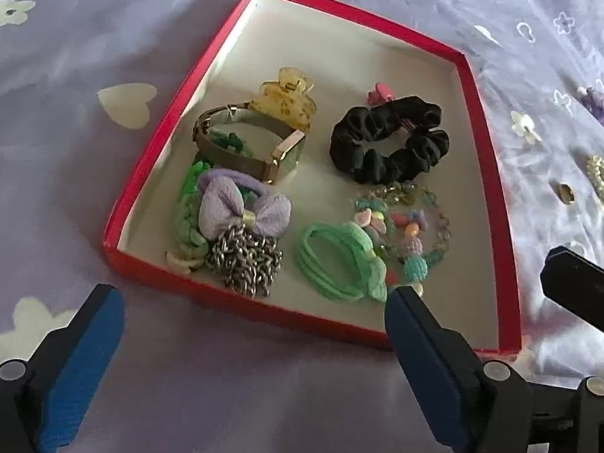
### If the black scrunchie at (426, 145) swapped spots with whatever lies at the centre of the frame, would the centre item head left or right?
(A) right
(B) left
(A)

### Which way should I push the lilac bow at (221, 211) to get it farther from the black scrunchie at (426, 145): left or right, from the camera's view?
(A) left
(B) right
(A)

